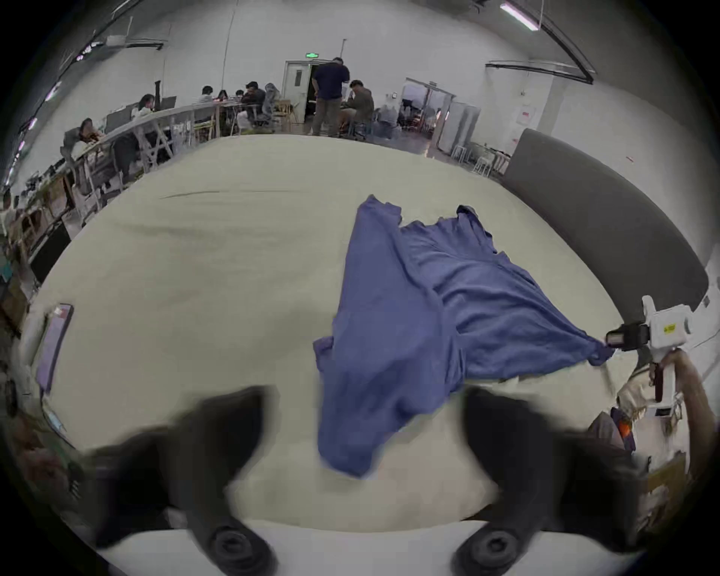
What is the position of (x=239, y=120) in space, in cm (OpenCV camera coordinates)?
(-228.4, -317.4, 277.8)

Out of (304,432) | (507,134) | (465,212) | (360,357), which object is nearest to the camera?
(304,432)

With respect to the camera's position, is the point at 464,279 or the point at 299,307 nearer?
the point at 299,307

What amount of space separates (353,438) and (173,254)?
0.35 m

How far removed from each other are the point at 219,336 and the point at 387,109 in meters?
6.89

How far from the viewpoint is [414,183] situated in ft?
2.13

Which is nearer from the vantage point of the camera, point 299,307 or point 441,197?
point 299,307

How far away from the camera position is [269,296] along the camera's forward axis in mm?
239

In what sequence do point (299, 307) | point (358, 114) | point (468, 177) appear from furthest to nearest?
point (358, 114), point (468, 177), point (299, 307)

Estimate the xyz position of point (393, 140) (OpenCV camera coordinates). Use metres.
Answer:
(0.926, -4.097, 4.960)

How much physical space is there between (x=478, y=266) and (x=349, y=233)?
0.24 m

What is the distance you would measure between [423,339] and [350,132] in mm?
4733

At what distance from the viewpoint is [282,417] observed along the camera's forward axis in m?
0.16

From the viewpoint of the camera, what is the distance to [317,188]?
1.540ft

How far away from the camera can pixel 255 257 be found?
10.93 inches

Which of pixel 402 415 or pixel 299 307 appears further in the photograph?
pixel 299 307

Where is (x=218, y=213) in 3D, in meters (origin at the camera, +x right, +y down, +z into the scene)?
(-0.275, -0.146, 0.339)

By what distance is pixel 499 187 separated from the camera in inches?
44.43

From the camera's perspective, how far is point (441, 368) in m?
0.20

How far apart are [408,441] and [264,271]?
260mm

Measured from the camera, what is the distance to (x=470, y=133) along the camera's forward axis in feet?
15.38

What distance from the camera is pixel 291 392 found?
175mm

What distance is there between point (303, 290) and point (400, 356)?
0.454 feet
